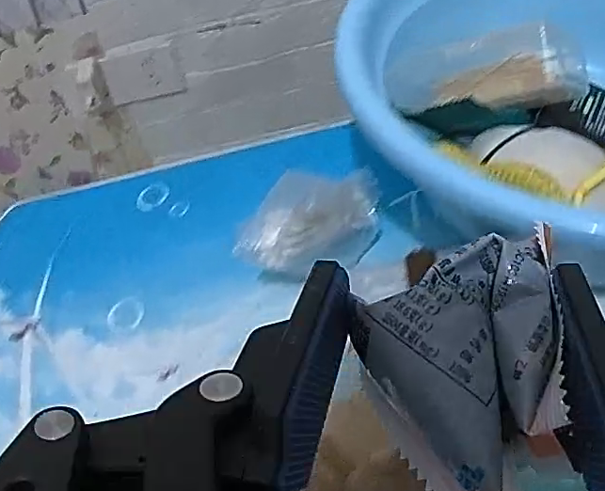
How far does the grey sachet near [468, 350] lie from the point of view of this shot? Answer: Roughly 10.4 cm.
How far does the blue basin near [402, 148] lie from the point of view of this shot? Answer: Roughly 20.6 cm.
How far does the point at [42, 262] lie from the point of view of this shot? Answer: Roughly 33.4 cm.
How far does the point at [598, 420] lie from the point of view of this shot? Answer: Roughly 7.4 cm.
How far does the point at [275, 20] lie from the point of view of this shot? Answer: Roughly 77.3 cm.
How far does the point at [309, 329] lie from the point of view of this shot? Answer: Roughly 9.9 cm.
